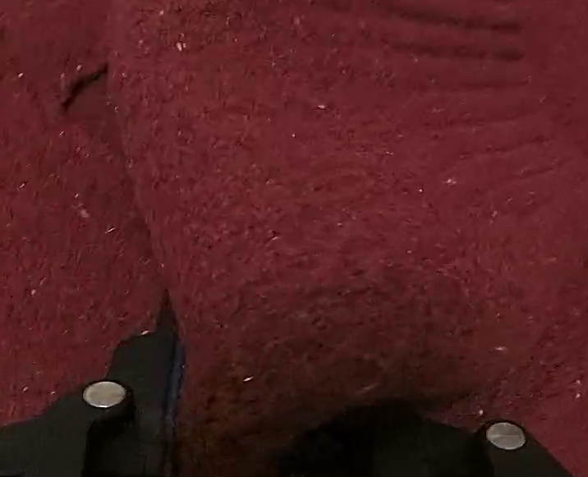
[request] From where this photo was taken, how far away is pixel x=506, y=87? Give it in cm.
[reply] 12.9 cm
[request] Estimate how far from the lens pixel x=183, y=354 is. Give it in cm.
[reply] 8.4 cm
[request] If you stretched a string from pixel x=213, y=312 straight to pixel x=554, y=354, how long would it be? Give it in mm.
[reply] 93 mm
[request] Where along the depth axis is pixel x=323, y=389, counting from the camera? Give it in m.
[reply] 0.071 m
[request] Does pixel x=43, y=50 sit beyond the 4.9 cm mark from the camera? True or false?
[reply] true
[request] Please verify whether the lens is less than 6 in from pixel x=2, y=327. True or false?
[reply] true
